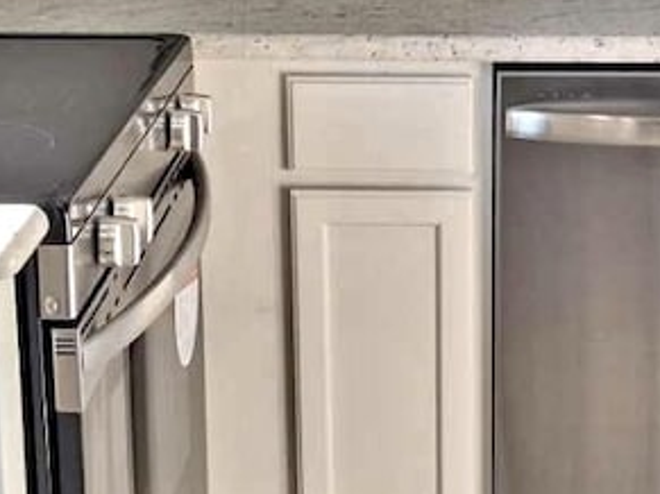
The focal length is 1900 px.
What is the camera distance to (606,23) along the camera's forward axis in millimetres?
2393

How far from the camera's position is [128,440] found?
1952 mm

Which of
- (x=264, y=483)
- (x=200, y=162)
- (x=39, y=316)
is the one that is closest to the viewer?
(x=39, y=316)

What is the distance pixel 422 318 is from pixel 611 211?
28 centimetres

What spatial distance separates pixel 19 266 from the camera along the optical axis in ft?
5.12

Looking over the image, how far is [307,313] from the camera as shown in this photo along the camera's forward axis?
2.48m

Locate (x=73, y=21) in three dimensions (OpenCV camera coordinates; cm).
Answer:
(-33, -29, 245)

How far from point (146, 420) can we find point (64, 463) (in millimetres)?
345

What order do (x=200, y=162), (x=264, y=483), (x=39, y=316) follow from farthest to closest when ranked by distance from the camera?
(x=264, y=483), (x=200, y=162), (x=39, y=316)

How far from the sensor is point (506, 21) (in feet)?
7.95

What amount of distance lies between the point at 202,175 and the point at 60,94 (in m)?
0.22

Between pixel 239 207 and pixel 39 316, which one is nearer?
pixel 39 316

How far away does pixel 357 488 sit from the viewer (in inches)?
101

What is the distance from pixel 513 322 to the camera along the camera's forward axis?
2.47m

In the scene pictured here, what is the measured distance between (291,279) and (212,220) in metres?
0.13

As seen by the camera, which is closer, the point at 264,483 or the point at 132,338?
the point at 132,338

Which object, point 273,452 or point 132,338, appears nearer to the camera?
point 132,338

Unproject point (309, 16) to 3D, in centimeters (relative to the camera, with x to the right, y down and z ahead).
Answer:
(-3, -30, 246)

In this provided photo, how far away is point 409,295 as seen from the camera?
2.47 m

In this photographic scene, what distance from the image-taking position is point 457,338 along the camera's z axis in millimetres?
2484

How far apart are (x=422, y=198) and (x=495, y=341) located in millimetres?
216

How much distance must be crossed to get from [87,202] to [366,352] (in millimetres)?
859

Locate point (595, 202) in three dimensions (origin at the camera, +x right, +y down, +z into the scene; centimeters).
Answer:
(34, -6, 241)
